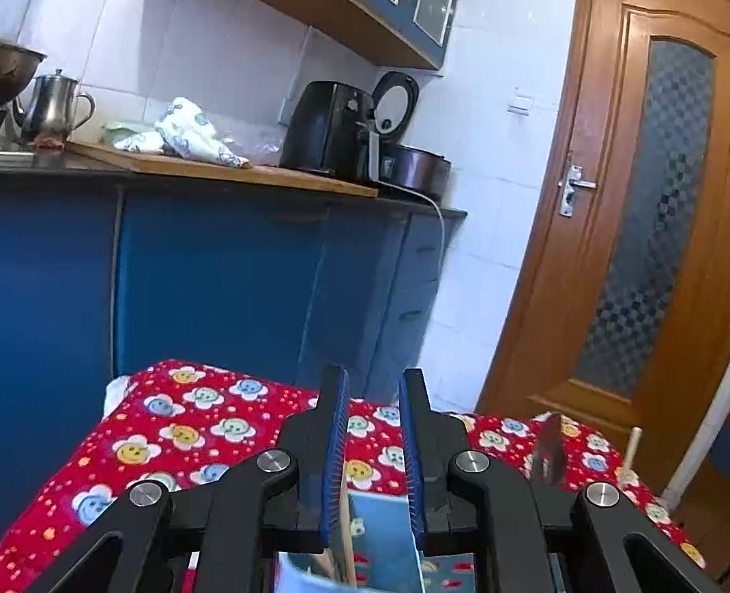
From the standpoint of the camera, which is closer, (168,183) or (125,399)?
(125,399)

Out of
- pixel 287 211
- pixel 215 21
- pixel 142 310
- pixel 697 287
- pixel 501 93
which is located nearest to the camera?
pixel 142 310

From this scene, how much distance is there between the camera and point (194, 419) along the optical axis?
370 millimetres

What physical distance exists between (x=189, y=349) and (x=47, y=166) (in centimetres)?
39.8

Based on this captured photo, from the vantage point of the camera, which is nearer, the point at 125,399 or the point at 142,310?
the point at 125,399

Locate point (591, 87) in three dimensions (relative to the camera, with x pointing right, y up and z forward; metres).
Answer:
(0.783, 0.714, 1.175)

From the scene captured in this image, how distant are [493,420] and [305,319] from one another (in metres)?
0.556

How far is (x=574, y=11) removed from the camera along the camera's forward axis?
114.5 cm

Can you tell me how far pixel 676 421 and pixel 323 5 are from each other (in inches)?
71.01

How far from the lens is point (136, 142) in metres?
0.572

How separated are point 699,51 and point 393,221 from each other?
4.197 ft

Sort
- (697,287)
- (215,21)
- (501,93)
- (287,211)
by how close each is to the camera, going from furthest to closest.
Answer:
(501,93), (697,287), (215,21), (287,211)

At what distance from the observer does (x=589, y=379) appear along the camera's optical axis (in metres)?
1.335

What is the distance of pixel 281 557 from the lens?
0.140m

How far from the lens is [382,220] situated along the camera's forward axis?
1078 millimetres

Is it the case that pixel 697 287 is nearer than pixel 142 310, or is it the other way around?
pixel 142 310

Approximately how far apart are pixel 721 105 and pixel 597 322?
2.999ft

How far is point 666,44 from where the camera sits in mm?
995

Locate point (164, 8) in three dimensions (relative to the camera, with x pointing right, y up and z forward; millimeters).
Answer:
(-526, 728, 806)

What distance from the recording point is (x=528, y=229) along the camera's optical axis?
1.401 metres

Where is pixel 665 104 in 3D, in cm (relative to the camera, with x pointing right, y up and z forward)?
(102.1, 63.9, 105.1)

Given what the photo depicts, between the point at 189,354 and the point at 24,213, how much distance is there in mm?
382

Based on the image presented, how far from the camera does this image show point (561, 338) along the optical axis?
1.362m
